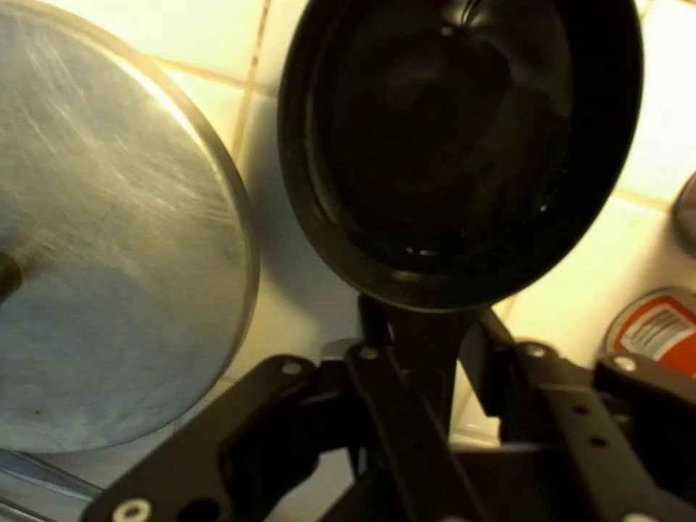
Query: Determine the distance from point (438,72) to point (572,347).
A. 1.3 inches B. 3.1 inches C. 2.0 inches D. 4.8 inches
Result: D
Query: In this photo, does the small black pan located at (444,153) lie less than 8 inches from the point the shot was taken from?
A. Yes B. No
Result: A
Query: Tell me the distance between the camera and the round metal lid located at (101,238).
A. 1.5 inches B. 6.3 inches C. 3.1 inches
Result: B
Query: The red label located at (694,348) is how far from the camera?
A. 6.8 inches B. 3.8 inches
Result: A
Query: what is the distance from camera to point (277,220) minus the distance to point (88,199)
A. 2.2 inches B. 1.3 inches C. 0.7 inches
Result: B
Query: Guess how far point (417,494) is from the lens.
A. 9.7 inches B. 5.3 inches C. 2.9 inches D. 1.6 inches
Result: C
